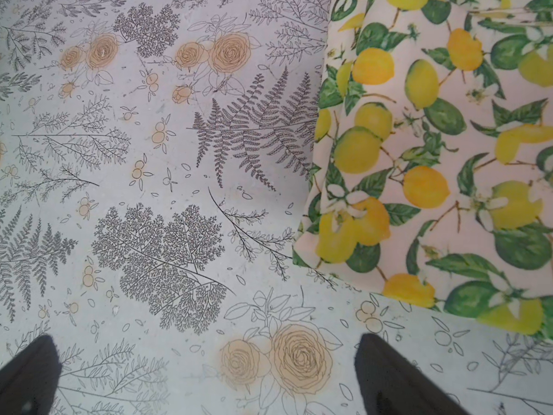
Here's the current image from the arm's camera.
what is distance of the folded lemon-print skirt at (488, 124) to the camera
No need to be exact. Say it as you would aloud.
nineteen centimetres
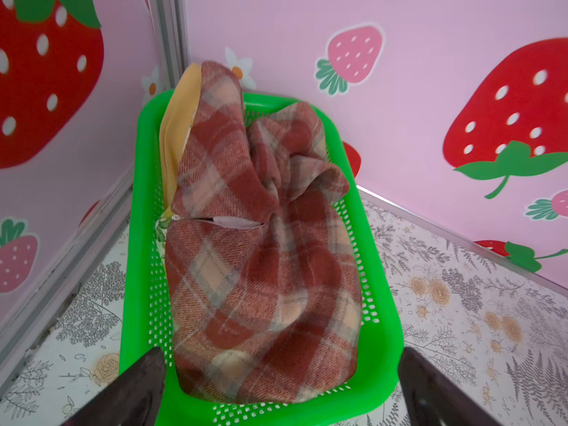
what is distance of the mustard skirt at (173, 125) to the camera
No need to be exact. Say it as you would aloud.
twenty-seven centimetres
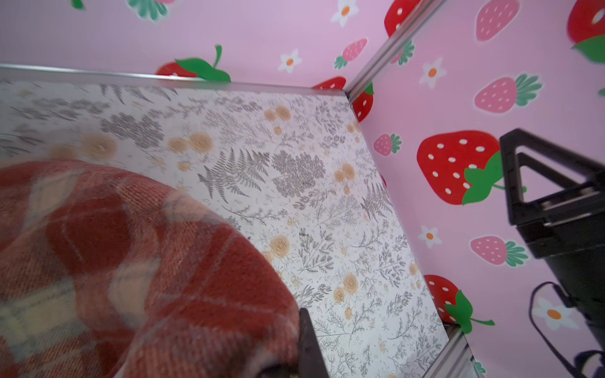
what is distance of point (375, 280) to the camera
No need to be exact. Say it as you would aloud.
fifty centimetres
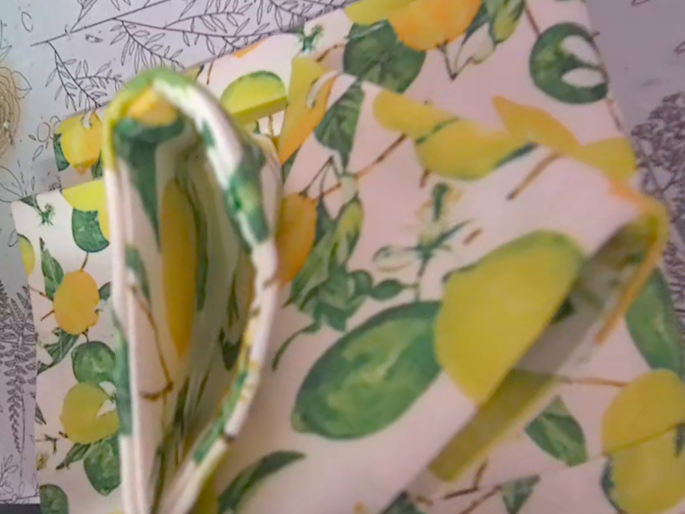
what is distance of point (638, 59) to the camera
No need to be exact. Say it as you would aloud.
eighteen centimetres
